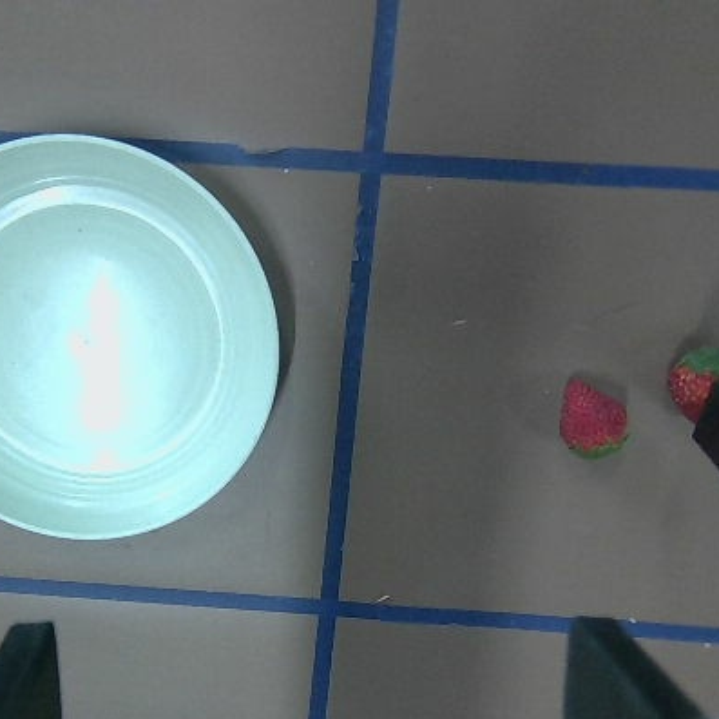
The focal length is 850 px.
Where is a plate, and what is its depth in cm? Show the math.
Location: (76, 321)
Edge pixels: (76, 136), (76, 538)
Span in pixels = 538 − 136 = 402 px
Physical span ≈ 19.6 cm
Depth = focal length × physical span / span in pixels = 850 × 19.6 / 402 = 41.4 cm
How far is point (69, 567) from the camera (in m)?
0.471
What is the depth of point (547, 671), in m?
0.476
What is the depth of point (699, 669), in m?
0.470
